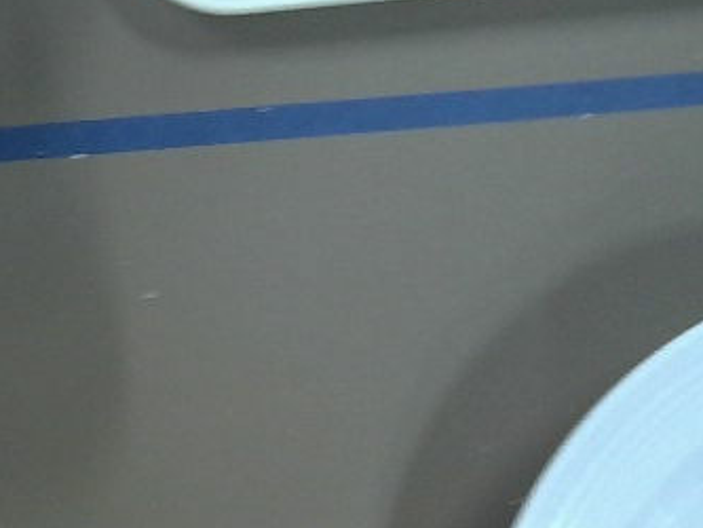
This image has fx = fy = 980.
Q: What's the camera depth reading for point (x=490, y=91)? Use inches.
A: 11.3
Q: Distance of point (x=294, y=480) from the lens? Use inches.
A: 10.9
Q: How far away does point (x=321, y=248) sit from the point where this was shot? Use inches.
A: 11.0
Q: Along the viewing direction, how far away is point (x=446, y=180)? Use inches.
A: 11.3
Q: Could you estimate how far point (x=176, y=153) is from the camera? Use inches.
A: 10.8
